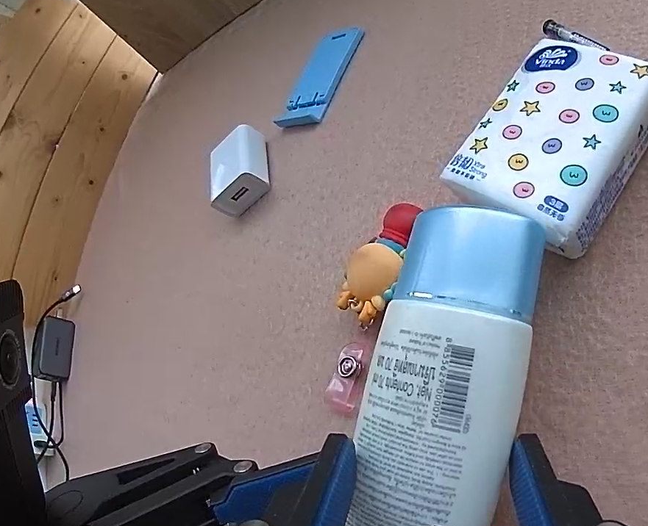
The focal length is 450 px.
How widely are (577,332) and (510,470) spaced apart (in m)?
0.053

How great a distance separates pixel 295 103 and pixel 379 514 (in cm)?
24.5

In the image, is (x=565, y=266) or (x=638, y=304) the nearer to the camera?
(x=638, y=304)

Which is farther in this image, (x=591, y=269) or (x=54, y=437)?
(x=54, y=437)

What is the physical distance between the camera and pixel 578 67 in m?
0.127

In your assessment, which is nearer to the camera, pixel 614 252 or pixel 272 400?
pixel 614 252

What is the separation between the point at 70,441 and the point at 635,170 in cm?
52.5

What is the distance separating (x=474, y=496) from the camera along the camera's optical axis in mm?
97

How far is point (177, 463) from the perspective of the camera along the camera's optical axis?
0.478 ft

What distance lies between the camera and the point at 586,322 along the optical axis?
126mm

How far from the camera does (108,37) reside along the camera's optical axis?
56.9cm

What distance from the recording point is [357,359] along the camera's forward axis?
0.178 m

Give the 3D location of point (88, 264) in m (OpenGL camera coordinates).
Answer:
(-0.289, 0.009, -0.500)

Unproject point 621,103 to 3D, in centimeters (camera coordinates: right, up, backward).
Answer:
(8.8, 5.4, -11.3)

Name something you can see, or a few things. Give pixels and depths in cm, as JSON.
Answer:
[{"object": "white charger", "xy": [240, 172], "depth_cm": 25.6}, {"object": "tissue pack", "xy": [565, 142], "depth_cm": 12.2}, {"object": "pale blue cap", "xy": [472, 260], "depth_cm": 11.2}, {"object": "blue phone stand", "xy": [322, 76], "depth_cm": 27.2}]

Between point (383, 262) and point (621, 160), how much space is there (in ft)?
0.303

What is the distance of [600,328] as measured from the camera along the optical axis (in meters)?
0.122

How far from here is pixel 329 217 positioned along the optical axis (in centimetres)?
22.4
